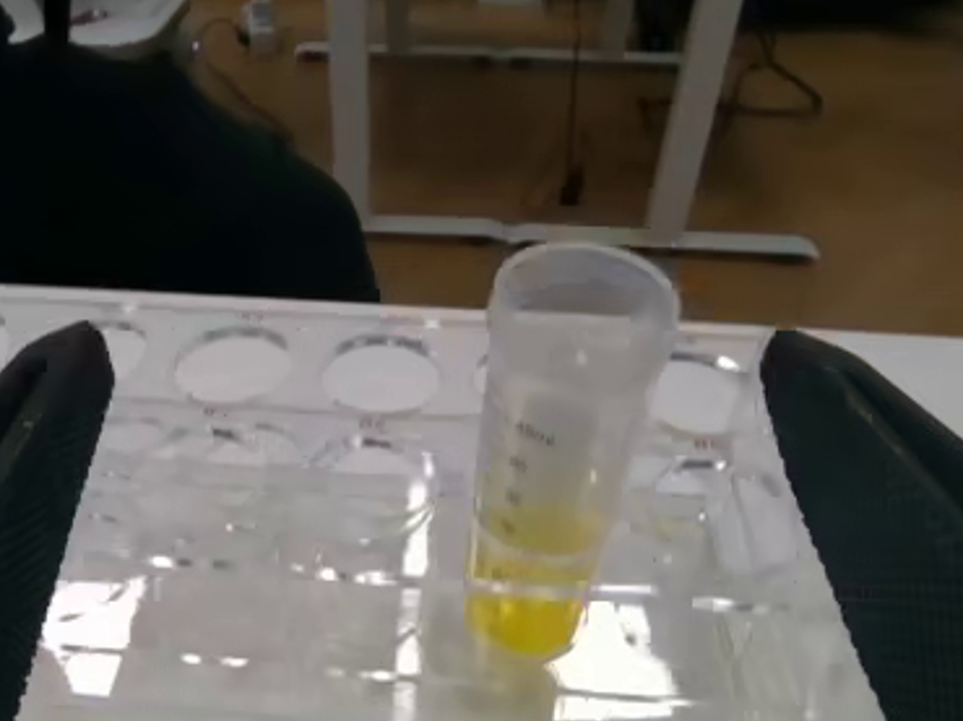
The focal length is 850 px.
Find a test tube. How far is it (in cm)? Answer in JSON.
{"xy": [584, 305], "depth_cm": 13.8}
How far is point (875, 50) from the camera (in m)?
2.360
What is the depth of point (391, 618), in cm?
23.1
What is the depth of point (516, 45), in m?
2.466
